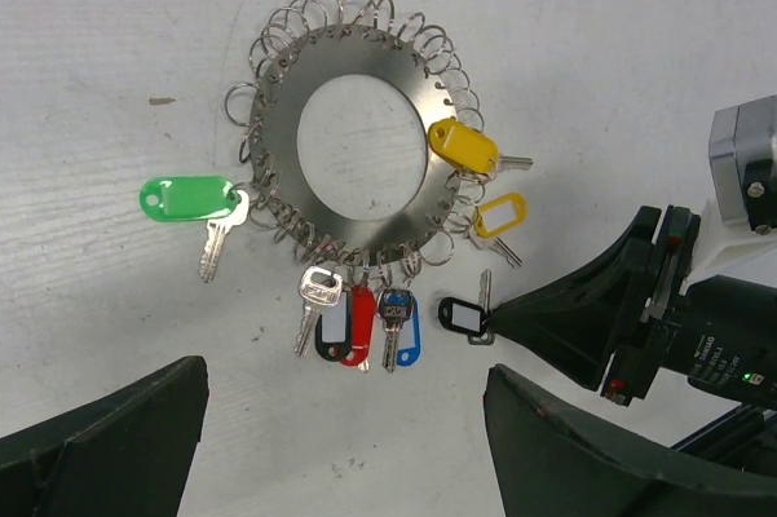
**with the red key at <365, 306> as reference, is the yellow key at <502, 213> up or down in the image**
up

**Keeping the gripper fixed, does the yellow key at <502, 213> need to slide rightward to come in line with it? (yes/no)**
no

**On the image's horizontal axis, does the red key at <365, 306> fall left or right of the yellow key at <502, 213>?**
left

